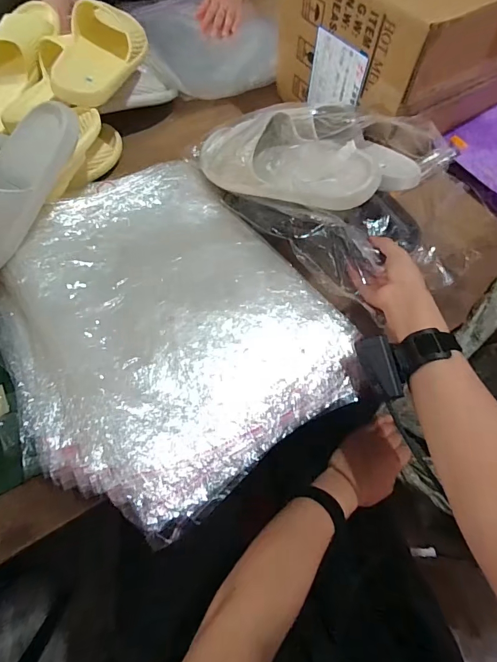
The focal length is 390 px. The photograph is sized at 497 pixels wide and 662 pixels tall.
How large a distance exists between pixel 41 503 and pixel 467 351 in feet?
1.844

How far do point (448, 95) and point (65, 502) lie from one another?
0.725 m

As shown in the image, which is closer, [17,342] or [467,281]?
[17,342]

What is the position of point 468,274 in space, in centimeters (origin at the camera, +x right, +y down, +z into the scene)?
(31.9, -8.4, 57.2)

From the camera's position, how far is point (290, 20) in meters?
0.581

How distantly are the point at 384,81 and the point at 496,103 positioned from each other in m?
0.282

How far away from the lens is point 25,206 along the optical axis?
17.54 inches

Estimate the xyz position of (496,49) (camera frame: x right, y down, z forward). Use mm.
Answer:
(355, -404, 536)

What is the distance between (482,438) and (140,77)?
716 millimetres

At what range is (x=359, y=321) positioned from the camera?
54.1 centimetres

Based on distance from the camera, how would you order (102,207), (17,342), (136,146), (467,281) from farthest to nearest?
(136,146)
(467,281)
(102,207)
(17,342)

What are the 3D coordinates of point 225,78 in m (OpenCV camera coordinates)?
(-0.044, -0.478, 0.691)

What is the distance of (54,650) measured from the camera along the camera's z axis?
0.855 metres

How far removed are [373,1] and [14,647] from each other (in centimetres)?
131.5

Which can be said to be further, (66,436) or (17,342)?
(17,342)

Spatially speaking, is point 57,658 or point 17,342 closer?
point 17,342

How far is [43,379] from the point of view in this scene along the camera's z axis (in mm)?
425

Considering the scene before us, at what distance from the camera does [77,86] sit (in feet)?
1.650

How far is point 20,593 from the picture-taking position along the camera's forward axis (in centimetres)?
88.1

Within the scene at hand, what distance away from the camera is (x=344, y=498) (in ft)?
1.571

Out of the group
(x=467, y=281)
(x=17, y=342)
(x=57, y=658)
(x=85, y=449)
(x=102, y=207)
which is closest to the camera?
(x=85, y=449)

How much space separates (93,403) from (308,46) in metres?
0.621

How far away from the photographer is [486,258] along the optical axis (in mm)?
577
